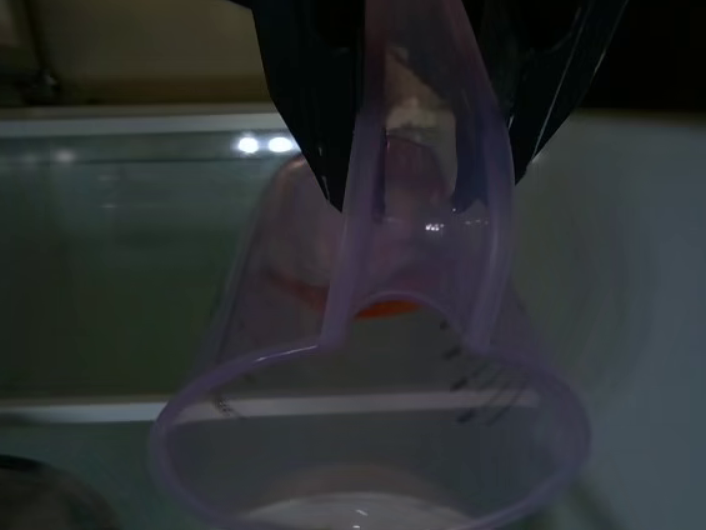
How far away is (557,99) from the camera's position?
0.231 ft

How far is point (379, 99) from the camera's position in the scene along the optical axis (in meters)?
0.077

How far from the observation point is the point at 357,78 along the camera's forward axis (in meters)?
0.068

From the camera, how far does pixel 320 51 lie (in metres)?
0.065

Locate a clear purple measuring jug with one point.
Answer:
(370, 454)

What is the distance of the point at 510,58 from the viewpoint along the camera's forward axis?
6.7cm

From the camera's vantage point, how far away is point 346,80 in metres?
0.068
